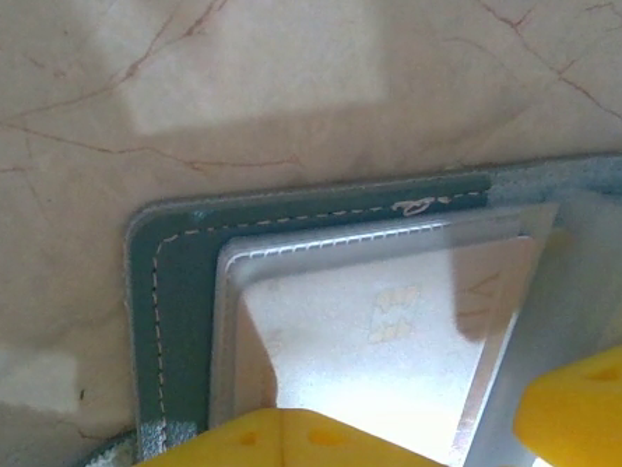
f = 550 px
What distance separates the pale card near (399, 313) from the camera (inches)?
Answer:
3.6 inches
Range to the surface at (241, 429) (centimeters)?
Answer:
8.1 centimeters
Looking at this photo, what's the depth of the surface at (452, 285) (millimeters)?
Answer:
94 millimeters
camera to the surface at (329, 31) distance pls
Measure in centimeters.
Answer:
6.9 centimeters
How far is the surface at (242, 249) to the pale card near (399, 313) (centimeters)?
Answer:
3.2 centimeters
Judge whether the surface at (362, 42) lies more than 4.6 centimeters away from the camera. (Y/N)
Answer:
Y
